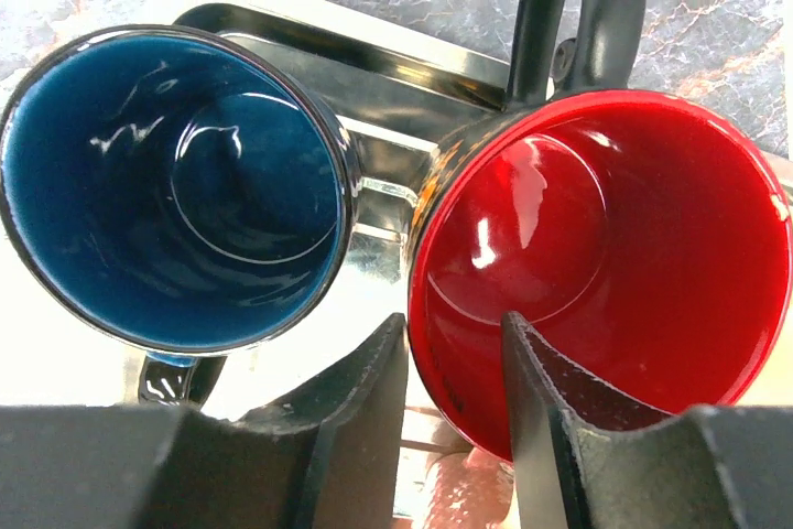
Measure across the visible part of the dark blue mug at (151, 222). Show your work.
Real size ≈ 8.7 cm
Endpoints: (92, 324), (250, 53)
Size in pixels = sqrt((250 - 92)^2 + (324 - 53)^2) = 314 px
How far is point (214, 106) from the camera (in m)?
0.19
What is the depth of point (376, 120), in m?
0.21
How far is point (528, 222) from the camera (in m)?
0.20
